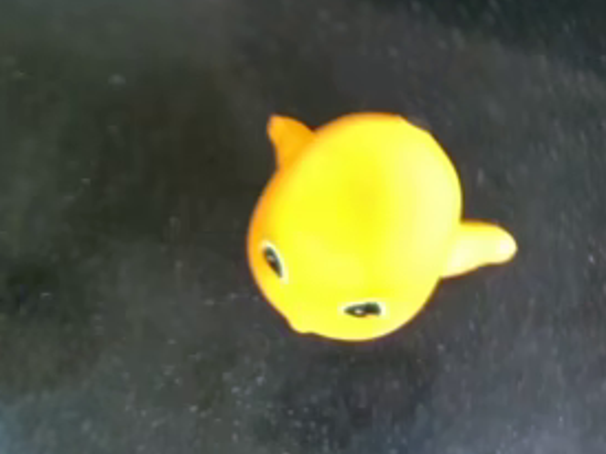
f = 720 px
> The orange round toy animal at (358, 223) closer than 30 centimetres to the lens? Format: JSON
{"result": true}
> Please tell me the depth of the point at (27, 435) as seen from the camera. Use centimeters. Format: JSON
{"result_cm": 32.1}
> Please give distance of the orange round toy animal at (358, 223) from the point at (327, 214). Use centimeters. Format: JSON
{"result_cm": 0.9}
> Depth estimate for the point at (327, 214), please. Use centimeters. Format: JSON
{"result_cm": 20.3}
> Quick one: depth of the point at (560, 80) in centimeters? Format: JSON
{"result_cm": 34.1}
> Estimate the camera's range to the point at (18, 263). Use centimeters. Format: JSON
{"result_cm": 33.9}
